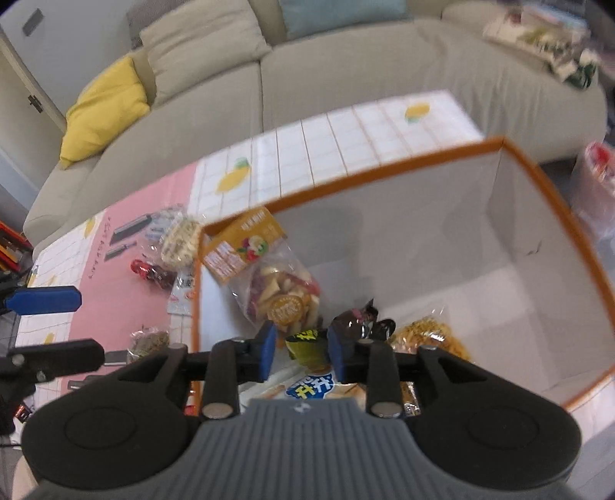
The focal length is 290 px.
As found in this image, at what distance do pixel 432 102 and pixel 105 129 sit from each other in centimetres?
105.0

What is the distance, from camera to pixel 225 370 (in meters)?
0.075

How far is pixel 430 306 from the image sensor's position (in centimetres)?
25.6

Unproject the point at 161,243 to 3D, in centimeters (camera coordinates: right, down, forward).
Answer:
(-22.2, -2.5, 41.0)

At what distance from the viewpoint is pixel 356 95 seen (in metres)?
0.485

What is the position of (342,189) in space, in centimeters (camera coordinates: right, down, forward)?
(3.1, -5.6, 22.7)

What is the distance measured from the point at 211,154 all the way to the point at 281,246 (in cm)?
39.2

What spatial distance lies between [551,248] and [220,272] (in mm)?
281

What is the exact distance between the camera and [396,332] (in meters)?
0.232

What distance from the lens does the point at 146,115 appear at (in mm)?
804

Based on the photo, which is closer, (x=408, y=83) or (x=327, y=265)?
(x=327, y=265)

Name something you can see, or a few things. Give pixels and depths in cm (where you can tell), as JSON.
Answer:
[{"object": "clear-wrapped golden waffle", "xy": [431, 335]}, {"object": "orange header card", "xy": [247, 242], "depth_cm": 23.3}, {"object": "dark foil-wrapped sweet", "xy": [359, 321], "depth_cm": 23.0}, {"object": "green-and-black snack packet", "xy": [306, 342], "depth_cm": 20.6}, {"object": "orange-rimmed white cardboard box", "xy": [384, 169], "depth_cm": 21.6}]

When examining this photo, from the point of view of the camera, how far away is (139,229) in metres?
0.472

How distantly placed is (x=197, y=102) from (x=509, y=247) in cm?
80.4

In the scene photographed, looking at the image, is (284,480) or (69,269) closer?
(284,480)

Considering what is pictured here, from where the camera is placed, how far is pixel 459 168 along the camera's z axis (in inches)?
8.66

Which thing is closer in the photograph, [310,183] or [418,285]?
[418,285]

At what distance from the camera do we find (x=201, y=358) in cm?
8.7
